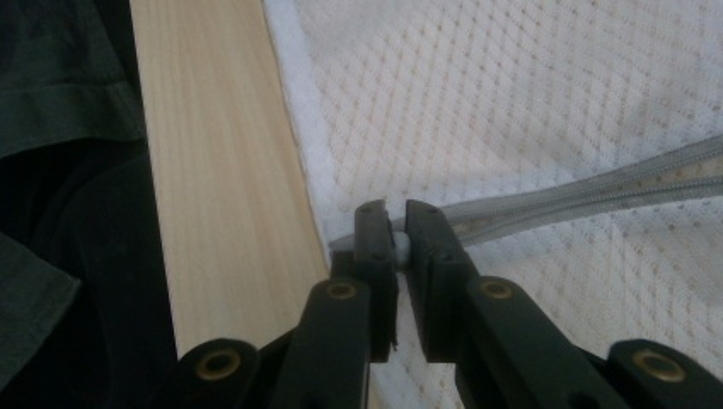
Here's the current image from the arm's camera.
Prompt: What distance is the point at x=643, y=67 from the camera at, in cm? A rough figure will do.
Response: 14

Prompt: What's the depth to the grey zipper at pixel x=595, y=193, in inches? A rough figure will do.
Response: 5

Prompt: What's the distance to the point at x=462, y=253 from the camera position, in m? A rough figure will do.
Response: 0.08

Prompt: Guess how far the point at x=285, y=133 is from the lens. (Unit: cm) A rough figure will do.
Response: 14

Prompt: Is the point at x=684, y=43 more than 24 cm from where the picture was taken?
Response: No.

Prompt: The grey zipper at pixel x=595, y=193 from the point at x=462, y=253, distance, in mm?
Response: 84

